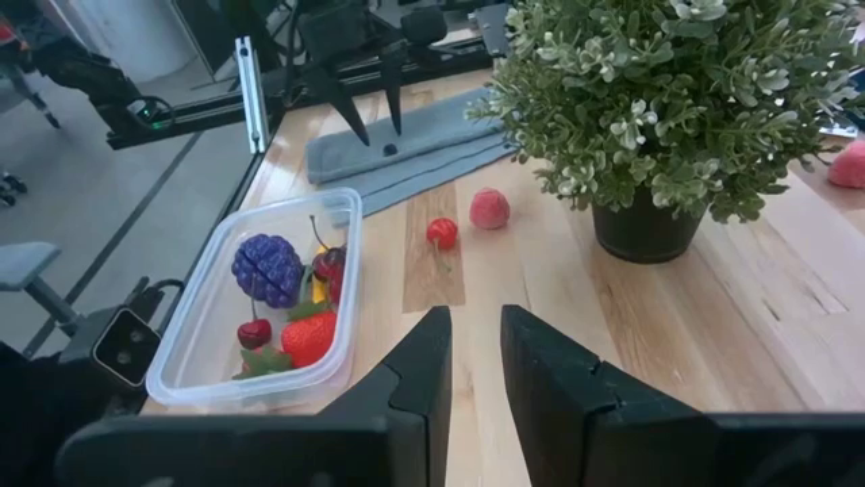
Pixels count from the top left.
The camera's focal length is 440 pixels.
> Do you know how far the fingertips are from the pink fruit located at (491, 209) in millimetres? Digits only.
246
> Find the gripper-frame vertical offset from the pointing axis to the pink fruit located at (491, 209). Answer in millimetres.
down by 38
